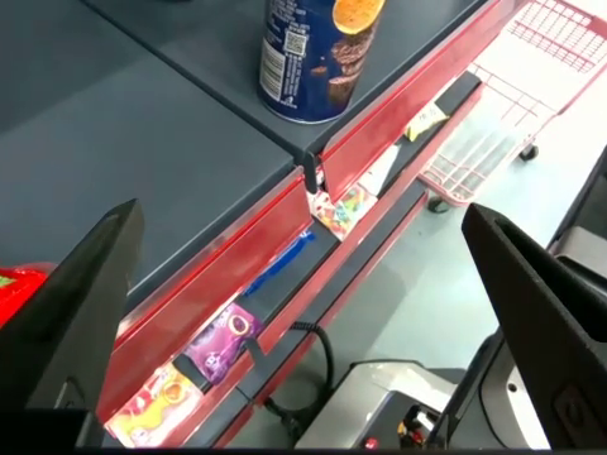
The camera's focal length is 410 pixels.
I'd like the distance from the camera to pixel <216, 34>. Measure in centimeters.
32.1
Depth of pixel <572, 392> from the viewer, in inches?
3.3
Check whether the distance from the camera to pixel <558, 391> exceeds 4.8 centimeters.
Yes
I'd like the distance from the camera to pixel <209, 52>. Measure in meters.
0.308
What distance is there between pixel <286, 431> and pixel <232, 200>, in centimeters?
89.0
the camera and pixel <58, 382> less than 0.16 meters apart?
Yes
